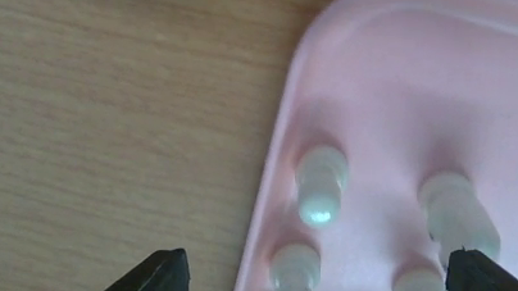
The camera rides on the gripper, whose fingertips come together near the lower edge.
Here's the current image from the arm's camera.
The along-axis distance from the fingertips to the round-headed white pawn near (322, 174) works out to 4.3 cm.
